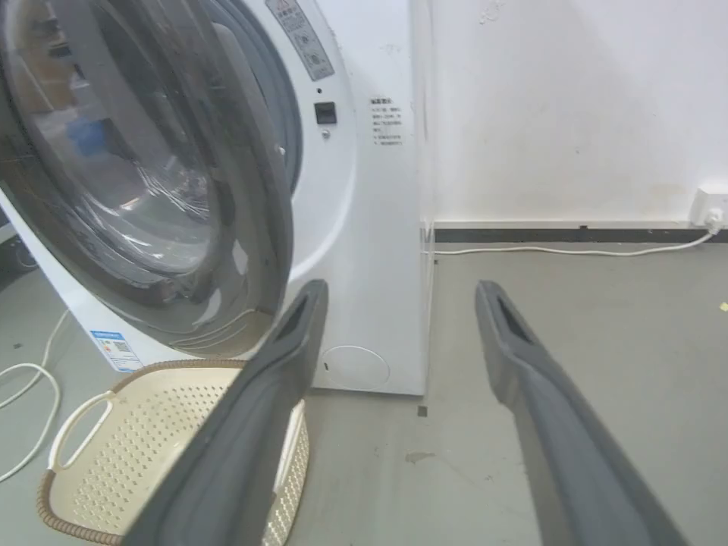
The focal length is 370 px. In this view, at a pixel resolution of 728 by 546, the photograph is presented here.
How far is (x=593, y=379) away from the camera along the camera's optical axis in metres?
0.639

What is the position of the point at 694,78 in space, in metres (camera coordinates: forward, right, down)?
(0.721, 0.711, -0.421)

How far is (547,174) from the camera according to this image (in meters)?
0.888

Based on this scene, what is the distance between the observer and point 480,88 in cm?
81.0

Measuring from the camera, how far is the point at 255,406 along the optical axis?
0.073 m

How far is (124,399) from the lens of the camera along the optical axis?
56.8 centimetres

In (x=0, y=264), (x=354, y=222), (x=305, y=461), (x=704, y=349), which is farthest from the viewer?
(x=0, y=264)

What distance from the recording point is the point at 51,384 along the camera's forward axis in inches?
31.43

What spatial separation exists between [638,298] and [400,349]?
1.973ft

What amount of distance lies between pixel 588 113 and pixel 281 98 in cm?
73.5

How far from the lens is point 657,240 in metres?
0.920

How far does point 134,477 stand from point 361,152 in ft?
1.911

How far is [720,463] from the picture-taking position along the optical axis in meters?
0.488

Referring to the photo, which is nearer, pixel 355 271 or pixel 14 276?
pixel 355 271

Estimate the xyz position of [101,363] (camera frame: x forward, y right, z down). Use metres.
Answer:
(0.833, -0.572, 0.198)

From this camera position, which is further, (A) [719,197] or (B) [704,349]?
(A) [719,197]

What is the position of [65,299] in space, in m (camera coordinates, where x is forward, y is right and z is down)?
(0.651, -0.508, 0.045)

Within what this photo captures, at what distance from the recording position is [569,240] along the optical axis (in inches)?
38.23

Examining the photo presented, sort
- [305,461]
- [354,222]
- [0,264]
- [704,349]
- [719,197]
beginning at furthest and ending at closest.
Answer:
[0,264]
[719,197]
[704,349]
[305,461]
[354,222]

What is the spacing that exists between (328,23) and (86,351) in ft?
2.962

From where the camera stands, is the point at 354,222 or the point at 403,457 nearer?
the point at 354,222

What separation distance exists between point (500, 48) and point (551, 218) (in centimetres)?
43.5

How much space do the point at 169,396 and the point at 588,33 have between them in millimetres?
1039
